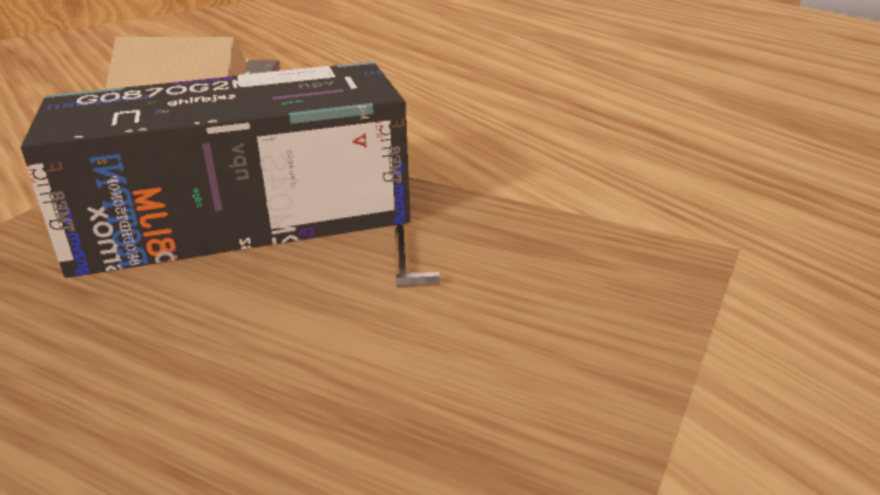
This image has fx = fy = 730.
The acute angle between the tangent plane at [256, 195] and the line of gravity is 0°.
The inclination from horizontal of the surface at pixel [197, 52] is 40°.
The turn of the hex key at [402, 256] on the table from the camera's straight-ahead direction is 3°.
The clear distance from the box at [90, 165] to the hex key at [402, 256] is 8 mm.
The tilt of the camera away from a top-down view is 59°.
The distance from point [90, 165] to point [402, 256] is 132 mm.
